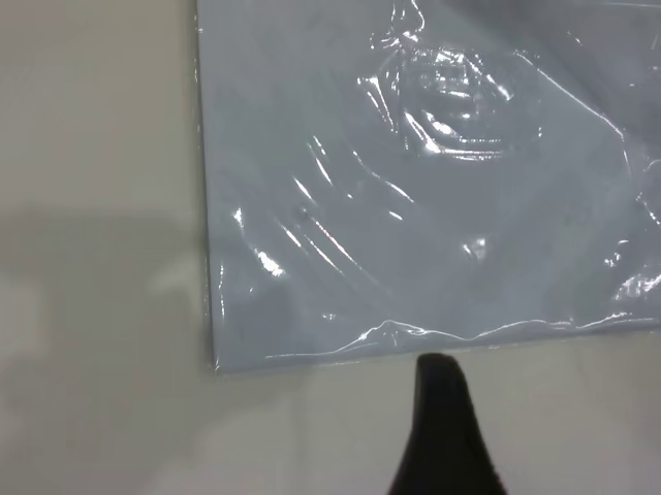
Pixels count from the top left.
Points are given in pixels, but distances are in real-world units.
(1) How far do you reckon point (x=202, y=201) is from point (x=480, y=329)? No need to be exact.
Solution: 0.18 m
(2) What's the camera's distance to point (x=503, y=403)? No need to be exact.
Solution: 0.39 m
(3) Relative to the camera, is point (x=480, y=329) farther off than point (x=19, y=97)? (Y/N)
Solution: Y
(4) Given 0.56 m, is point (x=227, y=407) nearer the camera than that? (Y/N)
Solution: Y
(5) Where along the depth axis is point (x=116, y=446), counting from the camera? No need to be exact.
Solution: 0.32 m
